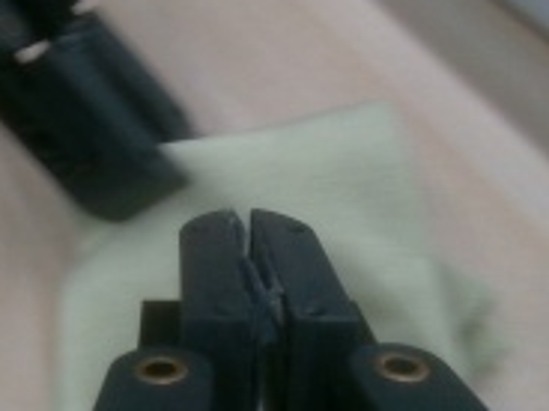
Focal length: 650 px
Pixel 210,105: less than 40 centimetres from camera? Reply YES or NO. YES
